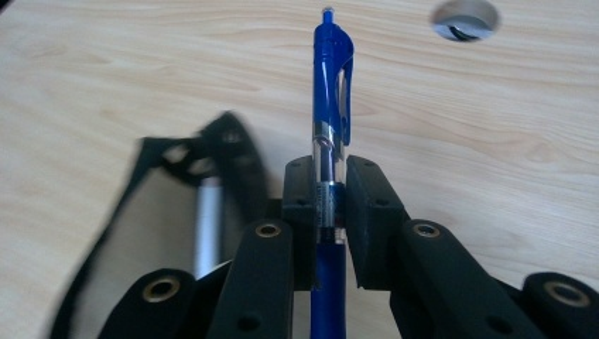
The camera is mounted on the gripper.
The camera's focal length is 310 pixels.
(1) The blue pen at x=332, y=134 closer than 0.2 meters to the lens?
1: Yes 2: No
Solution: 1
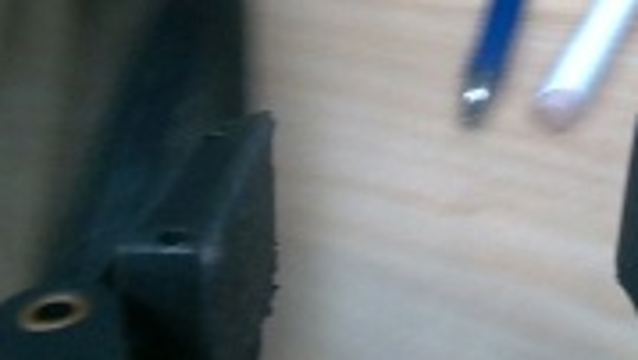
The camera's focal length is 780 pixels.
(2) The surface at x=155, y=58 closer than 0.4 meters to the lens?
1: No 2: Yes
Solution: 2
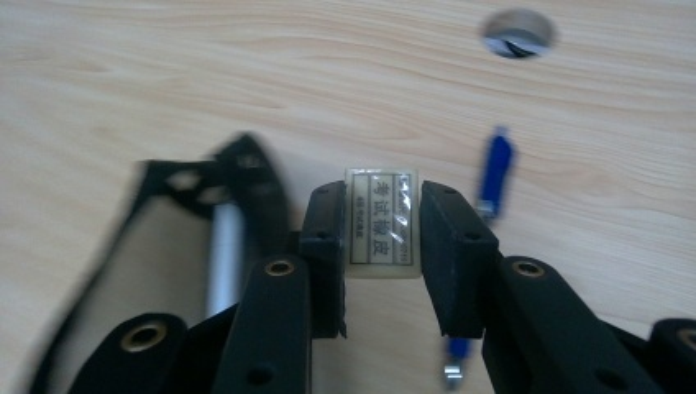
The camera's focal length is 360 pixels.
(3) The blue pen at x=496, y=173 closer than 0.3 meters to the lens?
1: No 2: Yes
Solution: 2
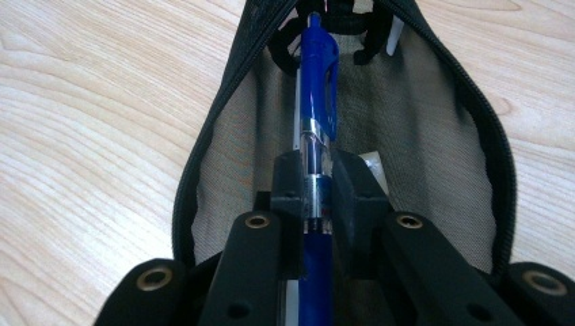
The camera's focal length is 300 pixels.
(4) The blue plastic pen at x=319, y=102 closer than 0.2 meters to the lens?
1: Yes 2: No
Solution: 1
